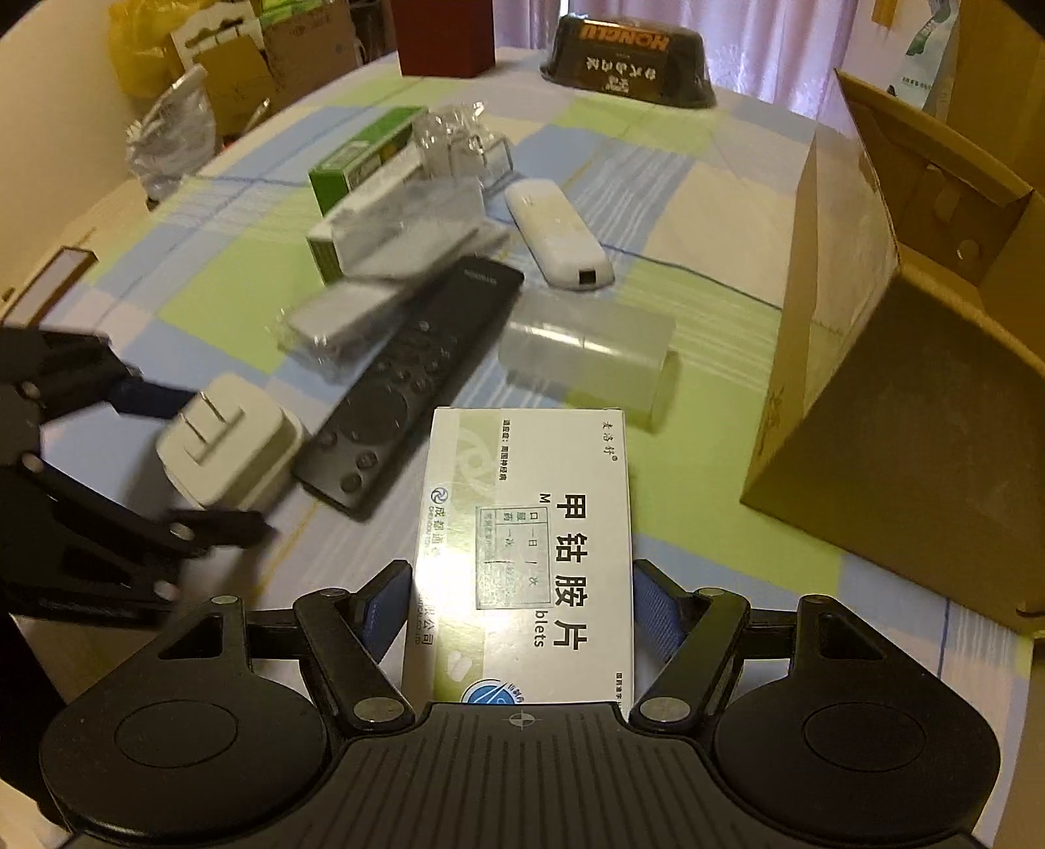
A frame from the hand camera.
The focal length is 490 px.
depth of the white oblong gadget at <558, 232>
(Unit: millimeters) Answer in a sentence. The depth of the white oblong gadget at <558, 232> is 268 millimeters.
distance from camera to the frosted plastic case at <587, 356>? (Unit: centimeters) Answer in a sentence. The range from the camera to the frosted plastic case at <587, 356> is 21.0 centimeters.
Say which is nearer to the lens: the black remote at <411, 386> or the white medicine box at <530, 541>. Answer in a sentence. Of the black remote at <411, 386> and the white medicine box at <530, 541>, the camera is closer to the white medicine box.
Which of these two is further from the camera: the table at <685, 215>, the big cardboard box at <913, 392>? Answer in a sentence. Of the pair the table at <685, 215> and the big cardboard box at <913, 392>, the one farther out is the table.
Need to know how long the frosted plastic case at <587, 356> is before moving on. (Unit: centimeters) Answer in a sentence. Measured end to end, the frosted plastic case at <587, 356> is approximately 7.2 centimeters.
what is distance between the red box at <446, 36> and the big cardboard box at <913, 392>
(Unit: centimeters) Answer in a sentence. The direct distance between the red box at <446, 36> and the big cardboard box at <913, 392> works out to 60.1 centimeters.
